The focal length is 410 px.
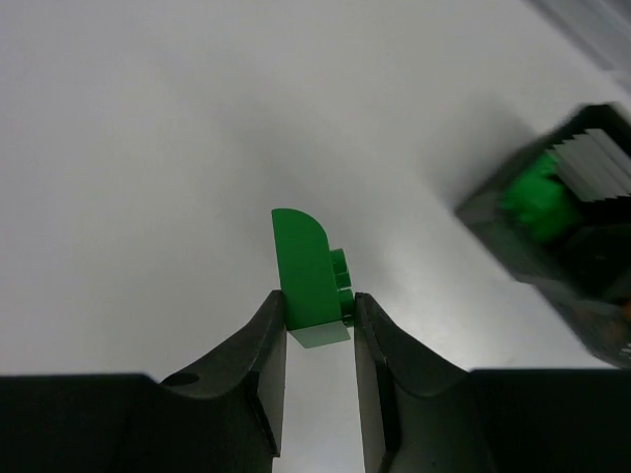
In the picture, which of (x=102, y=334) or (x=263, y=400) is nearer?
(x=263, y=400)

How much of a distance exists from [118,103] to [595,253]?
1.249ft

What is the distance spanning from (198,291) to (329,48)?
22.5 cm

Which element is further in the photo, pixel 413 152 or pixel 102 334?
pixel 102 334

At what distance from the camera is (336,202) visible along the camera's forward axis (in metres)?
0.33

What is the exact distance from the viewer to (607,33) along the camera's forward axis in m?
0.31

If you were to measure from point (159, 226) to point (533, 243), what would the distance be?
0.28 m

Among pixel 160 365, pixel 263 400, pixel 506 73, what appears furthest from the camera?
pixel 160 365

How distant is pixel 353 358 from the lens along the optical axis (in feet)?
1.07

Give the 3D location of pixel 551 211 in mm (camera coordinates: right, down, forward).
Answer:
(177, -19, 299)

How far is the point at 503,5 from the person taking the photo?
1.041 feet

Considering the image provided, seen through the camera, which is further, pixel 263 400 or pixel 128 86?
pixel 128 86

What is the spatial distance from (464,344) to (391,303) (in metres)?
0.07

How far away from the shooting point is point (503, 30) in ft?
1.04

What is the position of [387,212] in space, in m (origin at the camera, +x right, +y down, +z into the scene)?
(0.058, -0.019, 0.325)

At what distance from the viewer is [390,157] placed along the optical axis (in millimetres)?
325

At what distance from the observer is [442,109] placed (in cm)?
32.1

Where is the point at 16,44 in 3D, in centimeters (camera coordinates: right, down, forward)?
(-25.4, -16.4, 35.4)

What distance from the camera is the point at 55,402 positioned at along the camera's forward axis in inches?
1.29

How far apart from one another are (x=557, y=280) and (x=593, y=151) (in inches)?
3.34

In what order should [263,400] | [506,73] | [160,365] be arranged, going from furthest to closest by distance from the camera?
[160,365]
[506,73]
[263,400]

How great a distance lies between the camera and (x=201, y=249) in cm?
33.8

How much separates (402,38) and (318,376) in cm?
27.9
